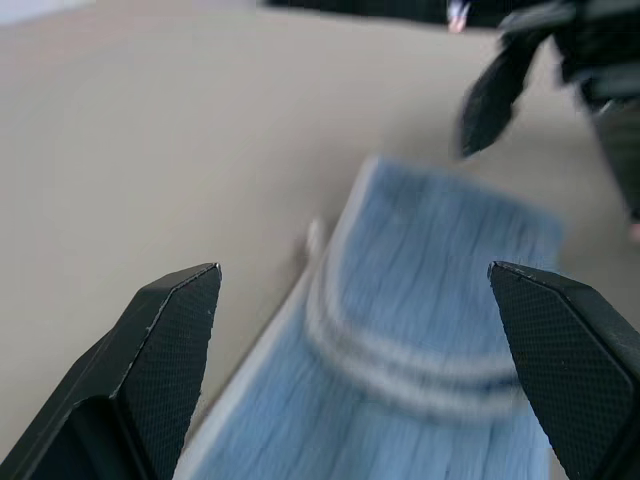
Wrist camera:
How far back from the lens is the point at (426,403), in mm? Depth: 153 mm.
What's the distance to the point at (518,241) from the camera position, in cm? 22.7 cm or so.
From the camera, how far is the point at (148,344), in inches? Approximately 2.5 in.
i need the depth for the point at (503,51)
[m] Approximately 0.195 m.
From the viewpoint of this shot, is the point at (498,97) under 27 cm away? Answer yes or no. Yes.
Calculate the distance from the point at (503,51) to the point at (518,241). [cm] About 10.3 cm, straight-line.
